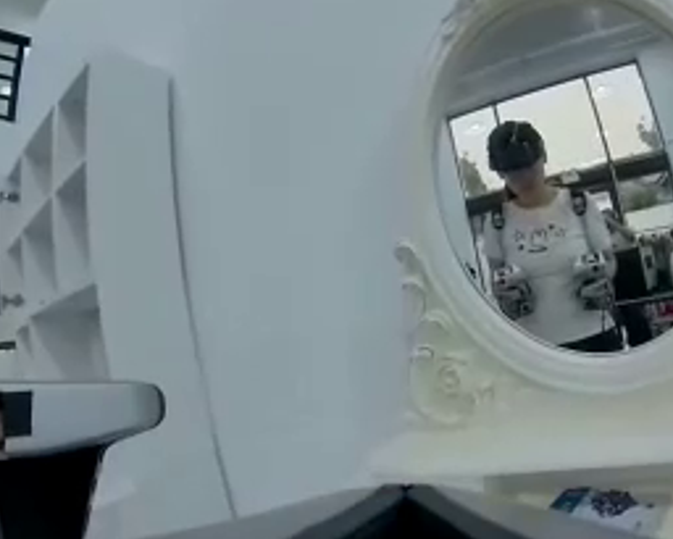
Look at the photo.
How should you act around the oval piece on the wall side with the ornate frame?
Gently, without knocking the glass
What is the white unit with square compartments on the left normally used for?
It is normally used for storing or displaying items.
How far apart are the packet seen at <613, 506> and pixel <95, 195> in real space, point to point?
It's about 120.1 centimeters.
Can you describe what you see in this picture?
A white room with empty cubby shelves on the left and an ornate oval mirror on the right, reflecting a person in a dark cap and white top wearing shoulder straps and holding devices in both hands.
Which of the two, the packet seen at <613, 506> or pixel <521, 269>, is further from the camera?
Pixel <521, 269> is deeper.
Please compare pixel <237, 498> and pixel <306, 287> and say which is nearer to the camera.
Pixel <306, 287> is in front.
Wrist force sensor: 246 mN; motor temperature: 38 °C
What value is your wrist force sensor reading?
246 mN
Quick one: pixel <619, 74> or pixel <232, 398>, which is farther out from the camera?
That would be pixel <232, 398>.
